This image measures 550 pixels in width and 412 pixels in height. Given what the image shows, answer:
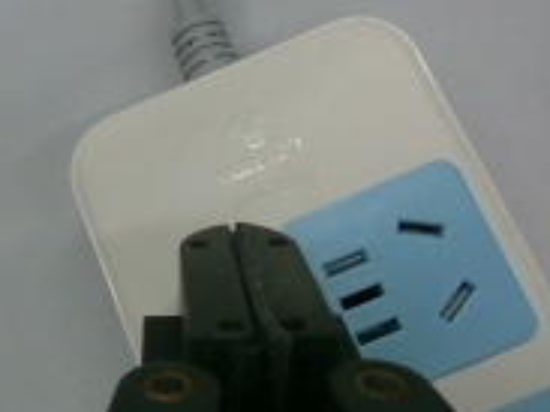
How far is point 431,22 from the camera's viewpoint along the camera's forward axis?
0.539 feet

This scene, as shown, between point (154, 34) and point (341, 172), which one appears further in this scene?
point (154, 34)

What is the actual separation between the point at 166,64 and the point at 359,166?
62 mm

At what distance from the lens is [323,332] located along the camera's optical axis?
0.08m

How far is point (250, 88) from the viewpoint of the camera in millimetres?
126

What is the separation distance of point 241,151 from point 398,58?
0.03 metres

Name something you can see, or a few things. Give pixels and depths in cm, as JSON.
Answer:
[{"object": "white strip", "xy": [326, 118], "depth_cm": 12.5}]

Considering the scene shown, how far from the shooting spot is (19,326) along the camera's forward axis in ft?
0.47

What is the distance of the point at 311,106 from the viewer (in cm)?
12.5

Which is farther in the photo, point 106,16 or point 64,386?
point 106,16

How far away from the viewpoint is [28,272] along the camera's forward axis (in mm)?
145

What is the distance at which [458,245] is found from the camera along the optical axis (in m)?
0.12

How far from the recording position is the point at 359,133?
4.88 inches

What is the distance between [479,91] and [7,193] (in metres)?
0.11

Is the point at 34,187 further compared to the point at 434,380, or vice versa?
the point at 34,187

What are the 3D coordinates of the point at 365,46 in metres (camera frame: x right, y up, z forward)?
(0.016, 0.030, 0.129)

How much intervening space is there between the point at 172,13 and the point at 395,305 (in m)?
0.09

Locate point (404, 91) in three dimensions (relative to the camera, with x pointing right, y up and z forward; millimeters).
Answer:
(23, 21, 126)
